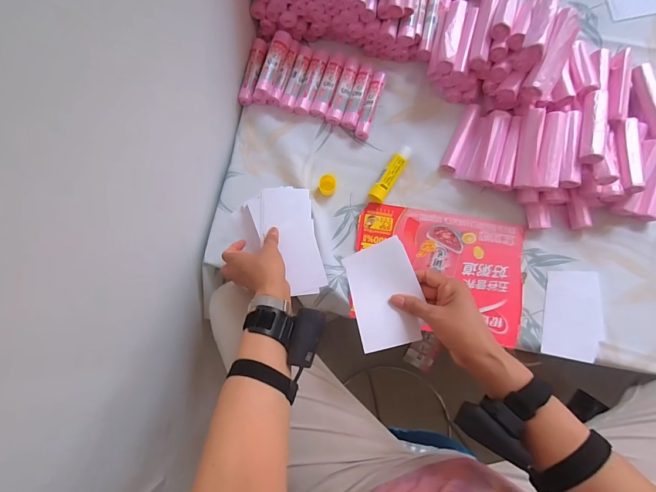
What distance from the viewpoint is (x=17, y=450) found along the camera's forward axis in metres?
0.385

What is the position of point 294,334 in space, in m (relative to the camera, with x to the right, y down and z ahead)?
(-0.041, 0.107, 0.413)

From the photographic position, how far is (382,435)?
20.23 inches

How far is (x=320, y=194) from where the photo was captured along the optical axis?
601 mm

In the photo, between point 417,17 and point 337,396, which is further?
point 417,17

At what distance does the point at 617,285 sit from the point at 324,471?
56.1cm

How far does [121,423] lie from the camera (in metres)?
0.528

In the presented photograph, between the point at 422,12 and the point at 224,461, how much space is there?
721 millimetres

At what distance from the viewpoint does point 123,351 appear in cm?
52.1

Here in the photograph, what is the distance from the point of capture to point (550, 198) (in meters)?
0.560

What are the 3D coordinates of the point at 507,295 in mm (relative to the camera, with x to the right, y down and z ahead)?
(295, 82, 561)

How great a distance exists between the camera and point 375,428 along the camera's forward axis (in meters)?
0.515

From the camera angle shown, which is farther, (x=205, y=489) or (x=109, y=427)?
(x=109, y=427)

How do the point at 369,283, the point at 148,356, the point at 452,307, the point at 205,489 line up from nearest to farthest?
the point at 205,489, the point at 452,307, the point at 369,283, the point at 148,356

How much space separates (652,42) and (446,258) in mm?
546

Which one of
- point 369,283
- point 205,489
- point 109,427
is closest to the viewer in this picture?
point 205,489

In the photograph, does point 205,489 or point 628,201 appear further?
point 628,201

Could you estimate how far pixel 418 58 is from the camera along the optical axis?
2.037 feet

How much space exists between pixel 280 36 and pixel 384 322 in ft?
1.721

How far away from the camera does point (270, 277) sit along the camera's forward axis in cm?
45.4

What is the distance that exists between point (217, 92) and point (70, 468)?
58.4 centimetres

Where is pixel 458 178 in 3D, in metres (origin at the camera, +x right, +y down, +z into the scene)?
(0.225, -0.116, 0.588)

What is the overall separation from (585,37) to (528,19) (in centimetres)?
14.8
